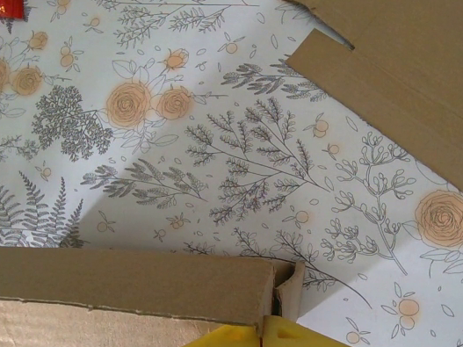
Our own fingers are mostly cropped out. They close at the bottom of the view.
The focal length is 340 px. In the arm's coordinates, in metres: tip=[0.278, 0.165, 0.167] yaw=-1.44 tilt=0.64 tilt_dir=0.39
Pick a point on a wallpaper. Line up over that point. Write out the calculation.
Wallpaper: pixel (143, 121)
Going straight down, the gripper lands at: (298, 293)
Gap right in the image ≈ -0.122 m
Gap up in the image ≈ 0.137 m
Image right, in the arm's axes = (cos(yaw), sin(yaw)) = (cos(-1.44), sin(-1.44)) = (0.130, -0.991)
Image up, in the arm's axes = (-sin(yaw), cos(yaw)) = (0.991, 0.130)
Move = gap right × image right + gap up × image up = -0.122 × (0.130, -0.991) + 0.137 × (0.991, 0.130) = (0.120, 0.139) m
Goal = tip + move = (0.278, 0.165) + (0.120, 0.139) = (0.398, 0.304) m
Length of the move = √(0.120² + 0.139²) = 0.184 m
Already lined up (within 0.02 m)? 0.184 ≥ 0.02, so no
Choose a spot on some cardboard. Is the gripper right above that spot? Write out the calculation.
Cardboard: pixel (436, 73)
Going straight down, the gripper lands at: (298, 293)
Gap right in the image ≈ 0.103 m
Gap up in the image ≈ 0.151 m
Image right, in the arm's axes = (cos(yaw), sin(yaw)) = (cos(-1.44), sin(-1.44)) = (0.130, -0.991)
Image up, in the arm's axes = (-sin(yaw), cos(yaw)) = (0.991, 0.130)
Move = gap right × image right + gap up × image up = 0.103 × (0.130, -0.991) + 0.151 × (0.991, 0.130) = (0.163, -0.082) m
Goal = tip + move = (0.278, 0.165) + (0.163, -0.082) = (0.441, 0.083) m
Length of the move = √(0.163² + (-0.082)²) = 0.182 m
Lined up (within 0.02 m)? 0.182 ≥ 0.02, so no
